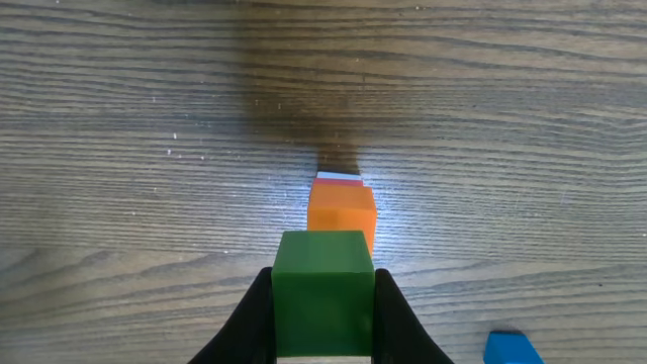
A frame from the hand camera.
What distance is the point at (289, 129) from the camera at (cm)? Leave out the unit.
19.2

How much distance separates the camera from the point at (313, 306) (cm)? Leave out the unit.
8.7

How far is the orange cube at (343, 213) from the point at (50, 224) (cm)? Leave out the unit.
21.2

